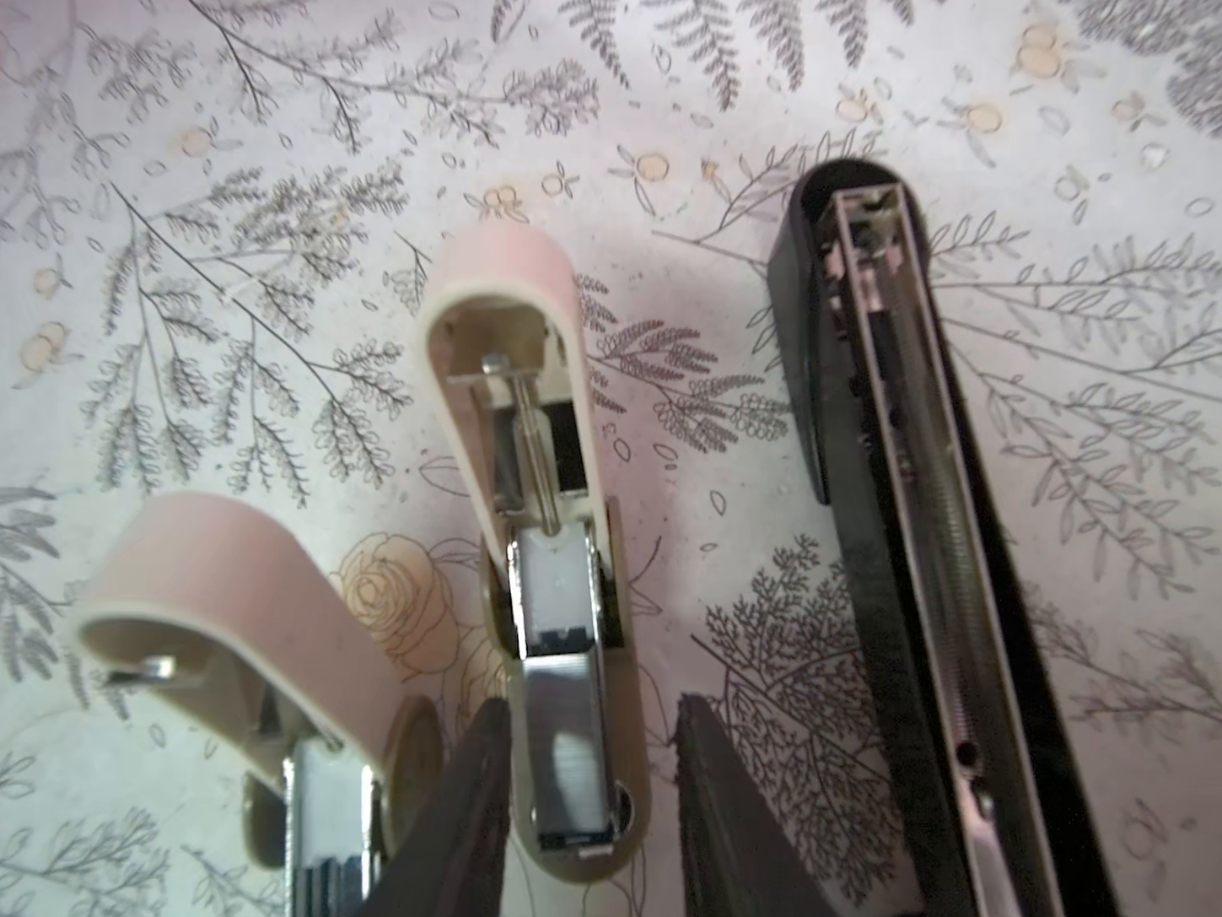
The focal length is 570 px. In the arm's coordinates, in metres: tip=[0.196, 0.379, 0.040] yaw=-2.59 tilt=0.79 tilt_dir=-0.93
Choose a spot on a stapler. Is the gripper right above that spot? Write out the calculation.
Stapler: pixel (971, 729)
Where the gripper would land: (593, 719)
Error right in the picture ~ 0.065 m
Error up in the picture ~ 0.000 m
Picture right, in the arm's axes = (cos(yaw), sin(yaw)) = (cos(-2.59), sin(-2.59)) = (-0.852, -0.524)
Picture up, in the arm's axes = (-sin(yaw), cos(yaw)) = (0.524, -0.852)
Move = error right * picture right + error up * picture up = 0.065 * (-0.852, -0.524) + 0.000 * (0.524, -0.852) = (-0.055, -0.034) m
New position = tip + move = (0.196, 0.379) + (-0.055, -0.034) = (0.141, 0.345) m
Distance to move = sqrt((-0.055)**2 + (-0.034)**2) = 0.065 m
Lined up (within 0.02 m)? 0.065 >= 0.02, so no
